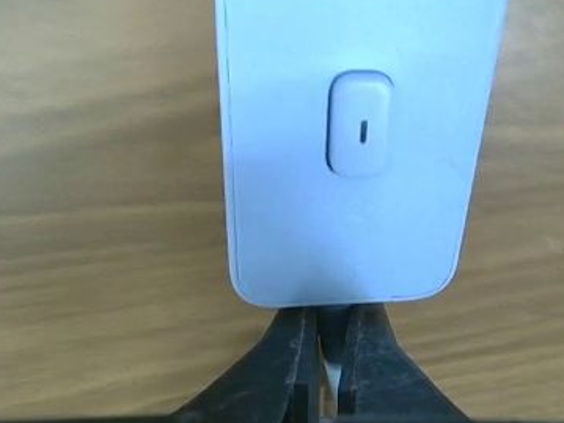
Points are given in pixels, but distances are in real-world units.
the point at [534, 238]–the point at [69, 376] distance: 0.13 metres
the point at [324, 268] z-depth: 0.11 metres
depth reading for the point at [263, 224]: 0.11 metres
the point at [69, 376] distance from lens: 0.17 metres
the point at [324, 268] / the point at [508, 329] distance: 0.08 metres
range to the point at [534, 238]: 0.15 metres
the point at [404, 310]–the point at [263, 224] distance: 0.07 metres
